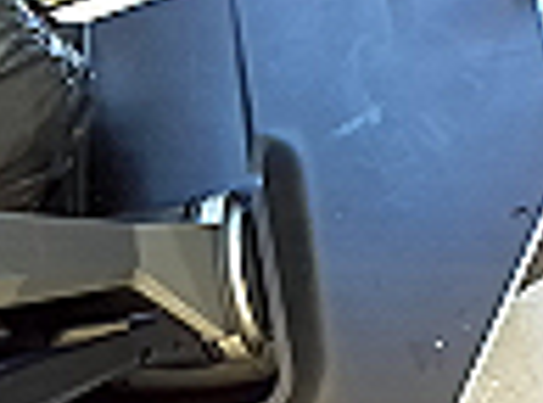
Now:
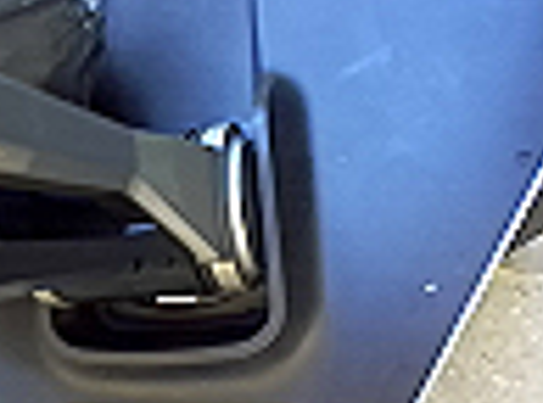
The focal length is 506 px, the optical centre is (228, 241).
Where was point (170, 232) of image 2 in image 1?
[175, 316]
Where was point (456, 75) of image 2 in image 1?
[446, 133]
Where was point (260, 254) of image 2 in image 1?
[265, 319]
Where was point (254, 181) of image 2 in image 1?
[255, 248]
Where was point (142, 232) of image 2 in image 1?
[148, 319]
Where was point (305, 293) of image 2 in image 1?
[311, 356]
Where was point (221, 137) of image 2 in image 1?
[220, 207]
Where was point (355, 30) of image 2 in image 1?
[345, 92]
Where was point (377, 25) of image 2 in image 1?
[367, 86]
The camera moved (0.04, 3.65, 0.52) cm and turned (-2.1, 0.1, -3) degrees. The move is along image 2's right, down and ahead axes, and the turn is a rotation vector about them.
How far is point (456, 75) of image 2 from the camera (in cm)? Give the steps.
Match in image 1: (446, 133)
Lens distortion: small
With the camera's turn undone = (446, 133) rotated by (2.1, -0.1, 3) degrees = (453, 125)
Parallax in y = 125 - 75 = 50 px
Pixels from centre = 125 - 241 = -116 px
Depth = (focal length * move down - pixels from centre * move ahead) / parallax = (506 * 3.65 - (-116) * 0.52) / 50 = (1846.9 - (-60.32)) / 50 = 1907.22 / 50 = 38.1 cm
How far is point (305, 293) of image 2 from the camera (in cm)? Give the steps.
Match in image 1: (311, 356)
Lens distortion: small
With the camera's turn undone = (311, 356) rotated by (2.1, -0.1, 3) degrees = (304, 341)
Parallax in y = 341 - 293 = 48 px
Pixels from centre = 341 - 241 = 100 px
Depth = (focal length * move down - pixels from centre * move ahead) / parallax = (506 * 3.65 - 100 * 0.52) / 48 = (1846.9 - 52) / 48 = 1794.9 / 48 = 37.4 cm
